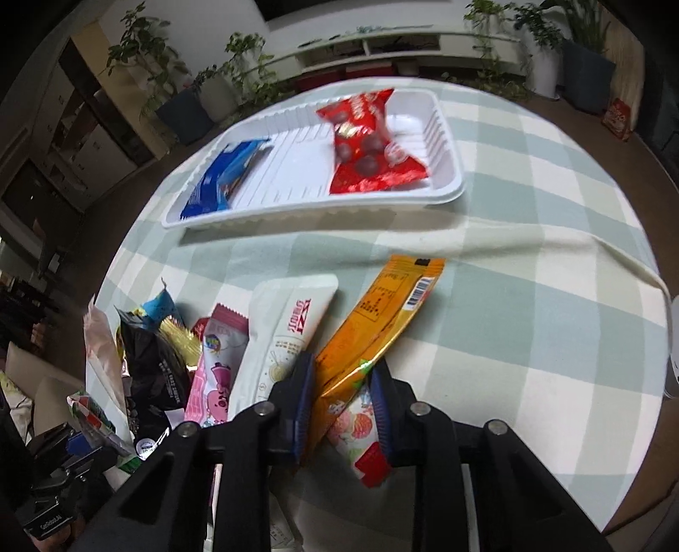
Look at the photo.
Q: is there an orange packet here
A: Yes
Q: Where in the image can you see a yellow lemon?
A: No yellow lemon visible
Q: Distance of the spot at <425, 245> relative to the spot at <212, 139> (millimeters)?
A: 2287
